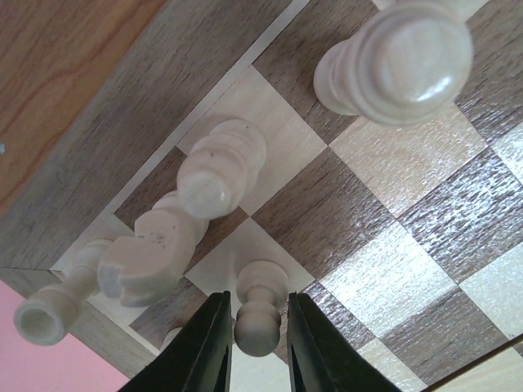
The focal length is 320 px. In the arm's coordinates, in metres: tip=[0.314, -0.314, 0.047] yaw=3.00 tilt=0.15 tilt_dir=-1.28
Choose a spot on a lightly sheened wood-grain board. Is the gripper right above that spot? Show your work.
Lightly sheened wood-grain board: pixel (194, 40)
Going straight down, the gripper lands at: (260, 312)
Offset right in the image ≈ -0.018 m
Offset up in the image ≈ 0.075 m
Image right, in the arm's axes = (cos(yaw), sin(yaw)) = (cos(3.00), sin(3.00)) = (-0.990, 0.141)
Image up, in the arm's axes = (-sin(yaw), cos(yaw)) = (-0.141, -0.990)
Move = offset right * image right + offset up * image up = -0.018 * (-0.990, 0.141) + 0.075 * (-0.141, -0.990) = (0.007, -0.077) m
New position = tip + move = (0.314, -0.314) + (0.007, -0.077) = (0.321, -0.391) m
Length of the move = sqrt(0.007^2 + (-0.077)^2) = 0.077 m
Lined up (within 0.02 m)? 0.077 >= 0.02, so no
